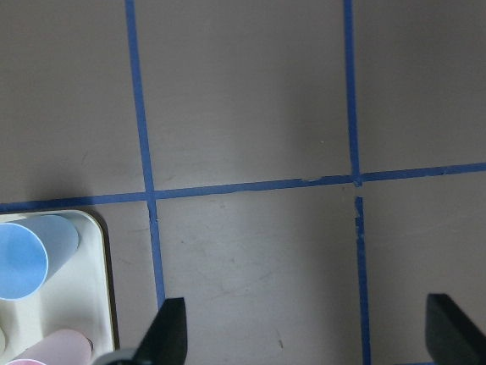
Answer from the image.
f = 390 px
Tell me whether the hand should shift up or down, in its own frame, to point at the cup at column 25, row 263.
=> down
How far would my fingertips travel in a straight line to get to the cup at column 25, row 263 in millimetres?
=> 373
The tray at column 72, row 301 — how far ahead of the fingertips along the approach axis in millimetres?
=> 288
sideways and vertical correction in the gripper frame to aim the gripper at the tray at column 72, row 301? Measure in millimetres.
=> left by 253 / down by 140
